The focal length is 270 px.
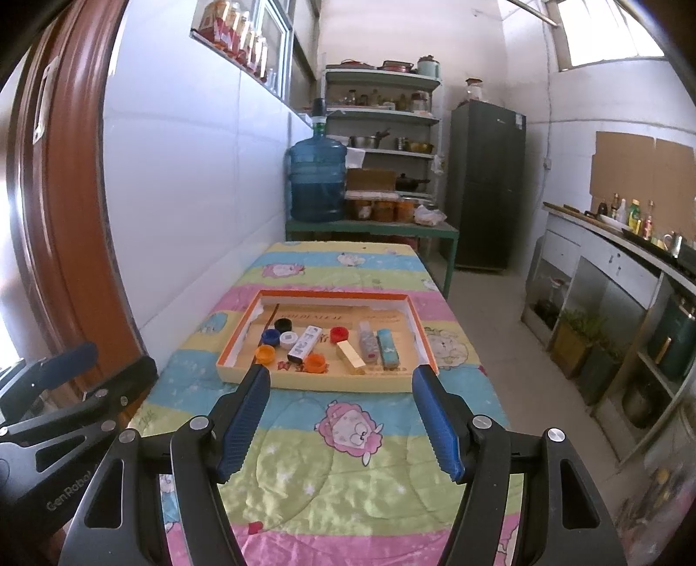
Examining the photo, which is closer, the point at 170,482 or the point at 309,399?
the point at 170,482

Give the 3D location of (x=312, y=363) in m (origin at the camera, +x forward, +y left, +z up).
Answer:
(0.384, 0.044, -0.095)

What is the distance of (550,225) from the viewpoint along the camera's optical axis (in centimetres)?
113.2

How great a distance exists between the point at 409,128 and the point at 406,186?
0.596 meters

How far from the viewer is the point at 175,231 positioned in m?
0.387

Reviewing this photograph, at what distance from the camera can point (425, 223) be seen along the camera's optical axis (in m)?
1.202

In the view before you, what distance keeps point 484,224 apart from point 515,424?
1702mm

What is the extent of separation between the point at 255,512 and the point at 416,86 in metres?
2.797

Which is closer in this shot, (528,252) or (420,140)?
(528,252)

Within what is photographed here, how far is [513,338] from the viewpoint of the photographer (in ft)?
4.310

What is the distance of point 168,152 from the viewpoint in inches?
12.73

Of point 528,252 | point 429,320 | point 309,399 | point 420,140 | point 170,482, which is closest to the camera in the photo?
point 170,482

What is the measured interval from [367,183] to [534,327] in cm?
127.1

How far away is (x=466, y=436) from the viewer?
0.069m

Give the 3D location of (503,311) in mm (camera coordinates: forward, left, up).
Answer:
(1580, -1080, -88)

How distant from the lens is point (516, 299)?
1733 mm

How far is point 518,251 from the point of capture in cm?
209.9

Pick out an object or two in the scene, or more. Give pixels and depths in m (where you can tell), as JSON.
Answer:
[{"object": "clear bottle", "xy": [369, 343]}, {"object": "white tube box", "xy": [305, 343], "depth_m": 0.408}, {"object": "shallow cardboard box", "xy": [419, 333], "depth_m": 0.429}, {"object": "gold box", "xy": [350, 356], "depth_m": 0.378}]
